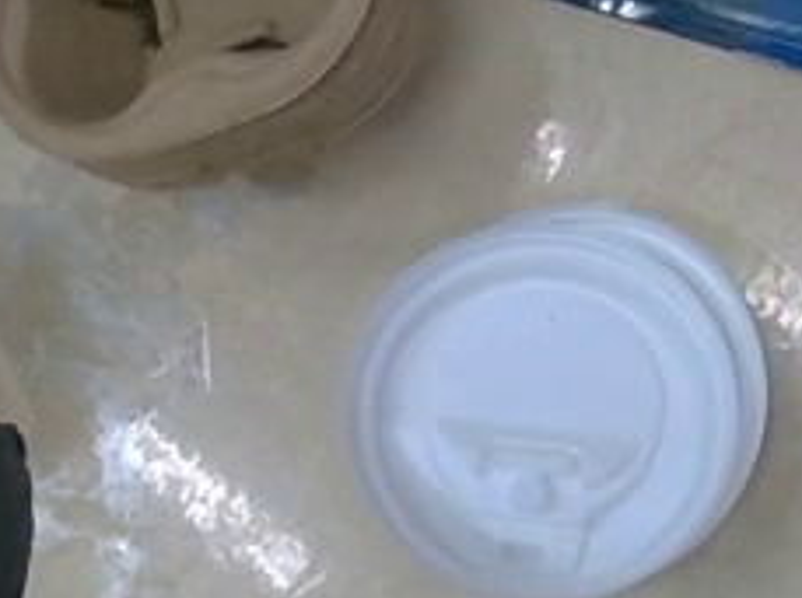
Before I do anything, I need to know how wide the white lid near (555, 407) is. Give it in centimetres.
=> approx. 9.8 centimetres
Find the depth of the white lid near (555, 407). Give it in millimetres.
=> approx. 335 millimetres
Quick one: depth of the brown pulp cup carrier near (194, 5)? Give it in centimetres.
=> approx. 35.6 centimetres
